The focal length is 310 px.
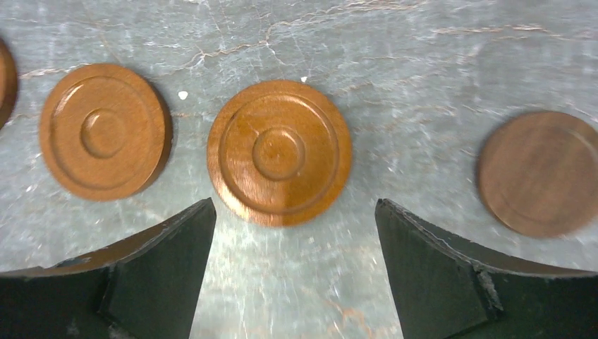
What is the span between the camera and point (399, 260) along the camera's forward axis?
11.6cm

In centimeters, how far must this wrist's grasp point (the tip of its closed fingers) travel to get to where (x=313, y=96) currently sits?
10.6

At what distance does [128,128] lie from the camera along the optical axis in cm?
24.0

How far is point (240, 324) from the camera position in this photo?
242 millimetres

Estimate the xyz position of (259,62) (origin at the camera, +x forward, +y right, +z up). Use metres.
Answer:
(0.239, -0.030, 0.085)

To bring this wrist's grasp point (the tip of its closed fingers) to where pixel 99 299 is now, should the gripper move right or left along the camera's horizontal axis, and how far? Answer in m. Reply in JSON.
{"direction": "left", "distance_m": 0.040}

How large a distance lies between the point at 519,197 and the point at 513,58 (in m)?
0.101

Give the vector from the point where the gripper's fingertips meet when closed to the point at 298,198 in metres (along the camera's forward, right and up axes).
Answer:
(0.079, 0.002, -0.004)

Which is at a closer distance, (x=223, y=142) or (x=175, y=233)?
(x=175, y=233)

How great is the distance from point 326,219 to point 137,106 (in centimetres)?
17.2

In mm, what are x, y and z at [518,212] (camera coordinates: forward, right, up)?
(215, 157, -30)

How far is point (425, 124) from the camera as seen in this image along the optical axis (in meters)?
0.227

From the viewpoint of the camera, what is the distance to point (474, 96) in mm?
224

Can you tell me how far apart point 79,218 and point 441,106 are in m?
0.305

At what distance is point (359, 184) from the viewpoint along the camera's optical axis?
23.2 cm

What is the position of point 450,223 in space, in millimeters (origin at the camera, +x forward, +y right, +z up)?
(226, 114, -39)

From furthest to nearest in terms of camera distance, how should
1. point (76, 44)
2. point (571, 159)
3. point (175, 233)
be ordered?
point (76, 44) → point (571, 159) → point (175, 233)

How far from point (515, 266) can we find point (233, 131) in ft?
0.652

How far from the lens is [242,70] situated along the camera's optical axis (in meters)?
0.240

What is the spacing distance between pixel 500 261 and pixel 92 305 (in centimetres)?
9.1

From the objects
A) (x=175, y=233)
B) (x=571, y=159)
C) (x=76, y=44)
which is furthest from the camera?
(x=76, y=44)

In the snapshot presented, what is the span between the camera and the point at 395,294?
0.398 feet

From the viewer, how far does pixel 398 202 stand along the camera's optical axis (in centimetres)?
23.0

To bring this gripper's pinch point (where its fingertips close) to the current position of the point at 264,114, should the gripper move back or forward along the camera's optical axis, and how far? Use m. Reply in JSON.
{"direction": "forward", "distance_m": 0.082}

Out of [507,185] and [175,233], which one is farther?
[507,185]

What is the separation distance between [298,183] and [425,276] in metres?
0.144

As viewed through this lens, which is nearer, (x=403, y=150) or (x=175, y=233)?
(x=175, y=233)
